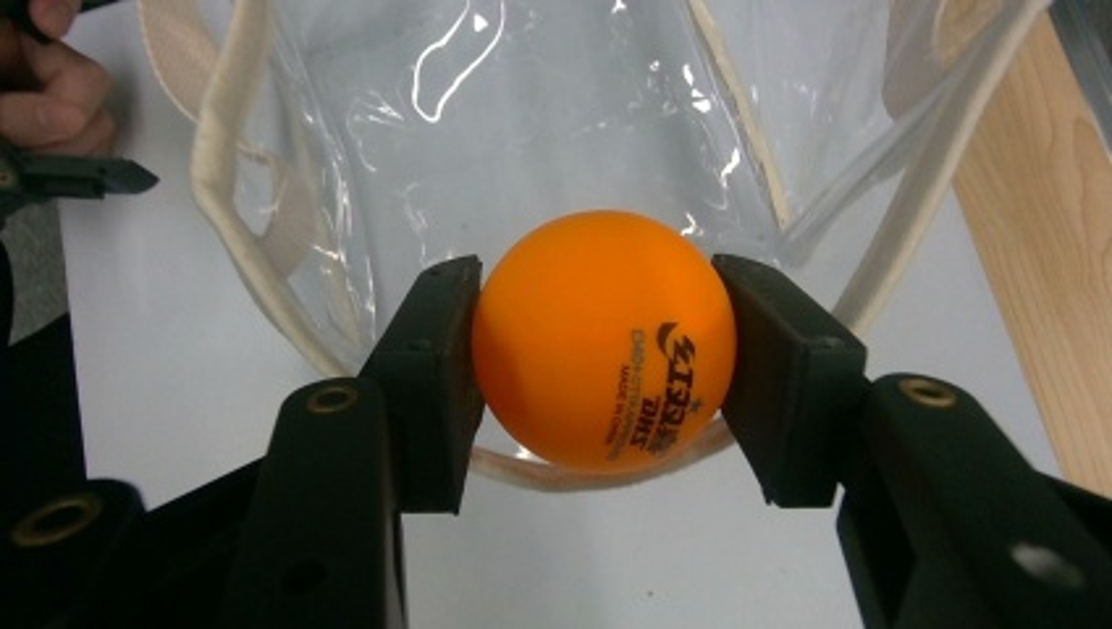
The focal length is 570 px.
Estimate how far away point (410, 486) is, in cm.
8.2
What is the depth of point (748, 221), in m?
0.306
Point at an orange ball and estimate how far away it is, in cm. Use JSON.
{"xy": [604, 336], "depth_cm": 8.4}
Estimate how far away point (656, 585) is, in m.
0.286
